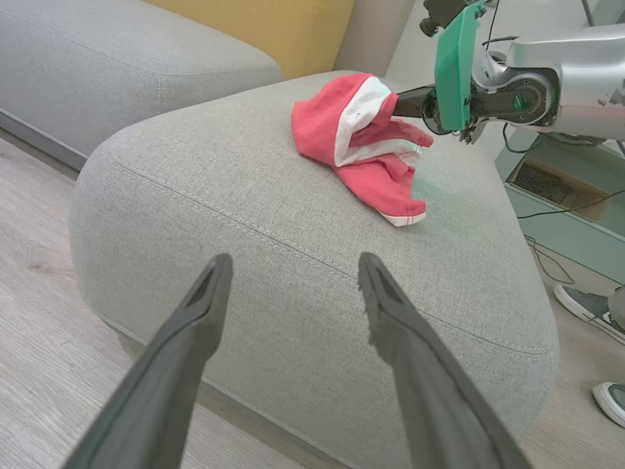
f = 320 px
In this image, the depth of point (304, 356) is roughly 30.5 centimetres.
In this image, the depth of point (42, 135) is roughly 68.3 centimetres.
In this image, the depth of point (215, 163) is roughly 32.6 centimetres.
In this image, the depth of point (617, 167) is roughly 116.3 centimetres.
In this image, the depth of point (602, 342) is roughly 91.4 centimetres.
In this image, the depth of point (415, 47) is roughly 128.9 centimetres.
